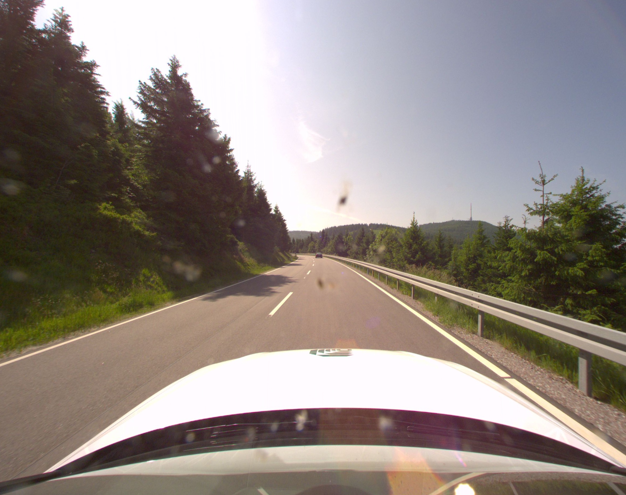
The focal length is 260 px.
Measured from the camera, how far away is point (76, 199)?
1297cm

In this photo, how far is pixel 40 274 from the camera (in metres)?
8.25

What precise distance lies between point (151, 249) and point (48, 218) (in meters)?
4.72

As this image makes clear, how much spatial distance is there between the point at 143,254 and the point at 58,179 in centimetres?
487

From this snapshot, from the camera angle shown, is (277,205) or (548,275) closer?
(548,275)

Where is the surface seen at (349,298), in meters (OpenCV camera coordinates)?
(1.23, 1.69, 8.61)

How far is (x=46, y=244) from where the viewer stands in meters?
9.51

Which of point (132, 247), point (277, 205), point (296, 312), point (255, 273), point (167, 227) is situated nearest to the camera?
point (296, 312)

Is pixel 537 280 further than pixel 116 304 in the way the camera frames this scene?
Yes

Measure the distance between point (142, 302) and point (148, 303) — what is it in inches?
6.5

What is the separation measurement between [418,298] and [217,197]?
53.8 feet

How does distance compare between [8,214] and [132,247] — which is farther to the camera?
[132,247]

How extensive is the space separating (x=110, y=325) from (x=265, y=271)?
1720cm

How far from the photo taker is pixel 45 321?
701 cm

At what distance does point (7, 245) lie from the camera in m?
8.34

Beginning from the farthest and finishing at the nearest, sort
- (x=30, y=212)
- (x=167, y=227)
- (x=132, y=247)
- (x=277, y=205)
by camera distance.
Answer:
1. (x=277, y=205)
2. (x=167, y=227)
3. (x=132, y=247)
4. (x=30, y=212)

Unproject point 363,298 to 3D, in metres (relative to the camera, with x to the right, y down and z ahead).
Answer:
(1.69, 1.67, 8.53)

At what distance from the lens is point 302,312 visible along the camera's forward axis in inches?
264

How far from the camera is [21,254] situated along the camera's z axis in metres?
8.52

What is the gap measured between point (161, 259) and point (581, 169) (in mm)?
23817

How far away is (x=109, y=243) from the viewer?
1162 centimetres

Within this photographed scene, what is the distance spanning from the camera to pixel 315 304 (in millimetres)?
7751

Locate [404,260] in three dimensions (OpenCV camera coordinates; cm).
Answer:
(917, 133, 2530)
